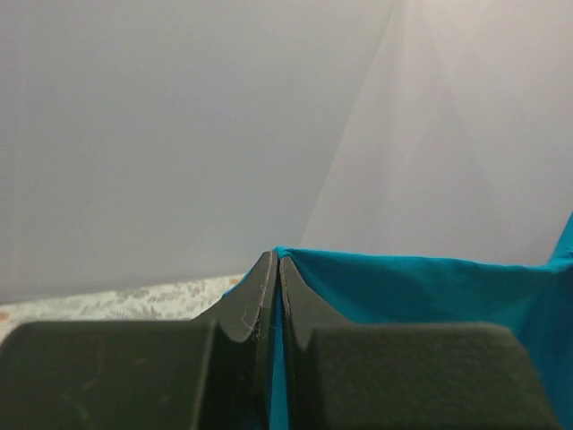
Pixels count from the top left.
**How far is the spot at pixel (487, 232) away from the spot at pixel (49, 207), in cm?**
roughly 95.5 centimeters

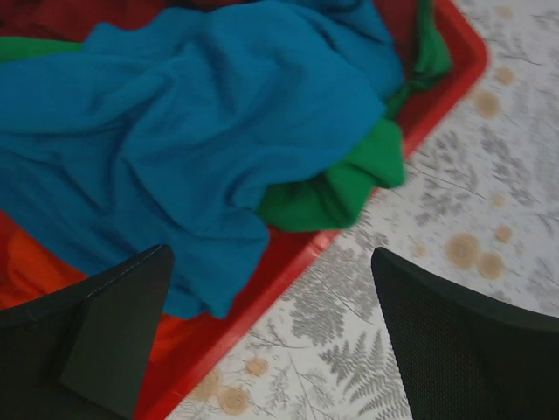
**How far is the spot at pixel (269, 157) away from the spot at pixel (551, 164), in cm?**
roughly 36.9 centimeters

